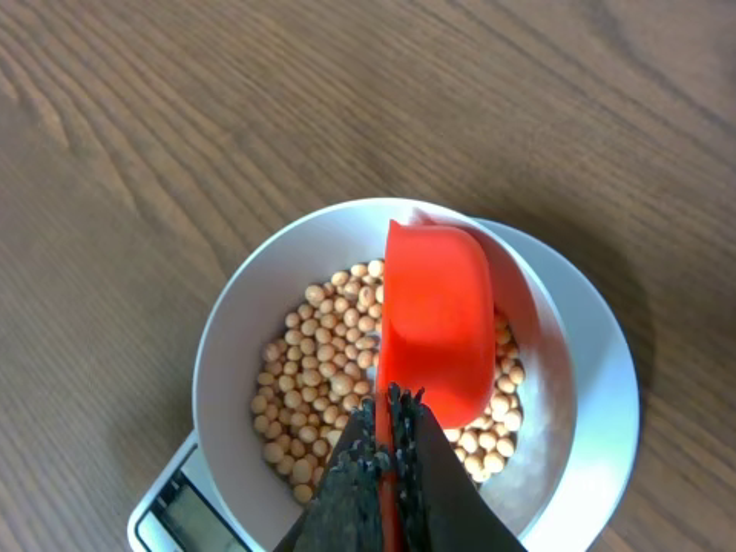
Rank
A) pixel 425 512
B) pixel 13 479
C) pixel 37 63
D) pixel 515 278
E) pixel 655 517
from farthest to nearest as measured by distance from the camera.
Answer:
1. pixel 37 63
2. pixel 13 479
3. pixel 655 517
4. pixel 515 278
5. pixel 425 512

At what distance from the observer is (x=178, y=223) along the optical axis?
0.921ft

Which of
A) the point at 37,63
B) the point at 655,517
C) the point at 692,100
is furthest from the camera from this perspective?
the point at 37,63

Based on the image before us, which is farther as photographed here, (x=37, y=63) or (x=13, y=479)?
(x=37, y=63)

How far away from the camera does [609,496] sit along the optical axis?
0.563 ft

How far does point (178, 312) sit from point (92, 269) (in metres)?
0.064

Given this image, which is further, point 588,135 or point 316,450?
point 588,135

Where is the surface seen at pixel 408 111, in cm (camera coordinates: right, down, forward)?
(2.2, -8.8, 26.6)

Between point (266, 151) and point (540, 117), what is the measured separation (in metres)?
0.148

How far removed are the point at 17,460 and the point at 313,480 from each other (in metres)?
0.198

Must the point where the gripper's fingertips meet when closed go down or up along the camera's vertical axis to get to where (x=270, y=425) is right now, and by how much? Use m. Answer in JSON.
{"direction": "down", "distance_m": 0.019}

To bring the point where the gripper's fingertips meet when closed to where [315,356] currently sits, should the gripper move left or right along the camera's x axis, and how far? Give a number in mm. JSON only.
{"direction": "left", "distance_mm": 22}

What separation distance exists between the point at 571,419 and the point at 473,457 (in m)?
0.044

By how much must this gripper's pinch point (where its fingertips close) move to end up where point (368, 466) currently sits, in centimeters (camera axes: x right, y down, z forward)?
(-0.1, -0.5, -1.8)

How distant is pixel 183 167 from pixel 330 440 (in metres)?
0.189

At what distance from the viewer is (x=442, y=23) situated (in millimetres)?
274

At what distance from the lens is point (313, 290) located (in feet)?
0.617

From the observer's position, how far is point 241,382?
7.05 inches

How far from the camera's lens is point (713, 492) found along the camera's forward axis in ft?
0.641

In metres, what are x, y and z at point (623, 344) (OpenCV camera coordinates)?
(0.094, 0.025, 0.181)

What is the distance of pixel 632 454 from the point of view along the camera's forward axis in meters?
0.173

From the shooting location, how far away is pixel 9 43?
0.346 m

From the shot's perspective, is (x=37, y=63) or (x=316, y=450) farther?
(x=37, y=63)

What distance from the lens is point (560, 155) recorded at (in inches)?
9.50

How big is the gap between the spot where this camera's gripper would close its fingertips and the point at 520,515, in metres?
0.075

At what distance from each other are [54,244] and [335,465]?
0.946 ft

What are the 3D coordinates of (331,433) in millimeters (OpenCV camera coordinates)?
(-13, 57, 180)
